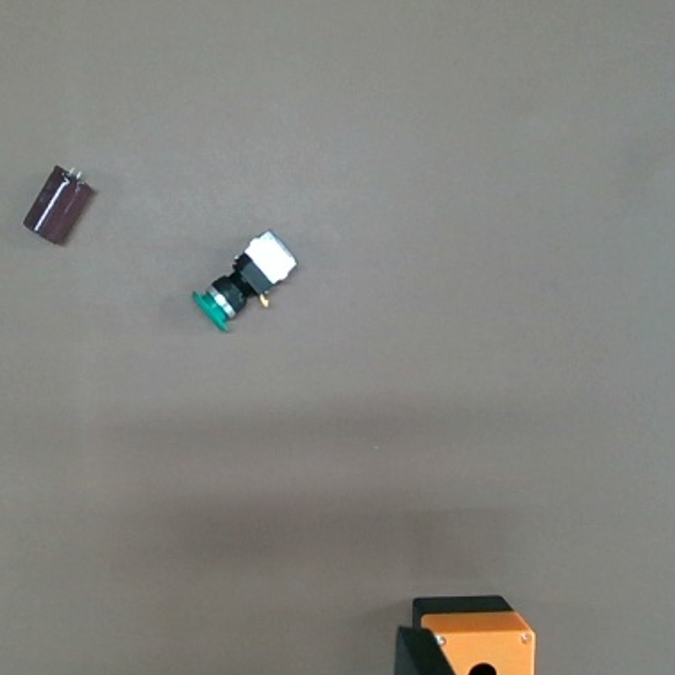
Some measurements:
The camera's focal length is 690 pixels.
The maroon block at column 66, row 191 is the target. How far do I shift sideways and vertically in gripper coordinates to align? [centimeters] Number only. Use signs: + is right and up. (-11.6, 16.5)
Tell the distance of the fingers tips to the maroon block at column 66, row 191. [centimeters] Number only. 41.8
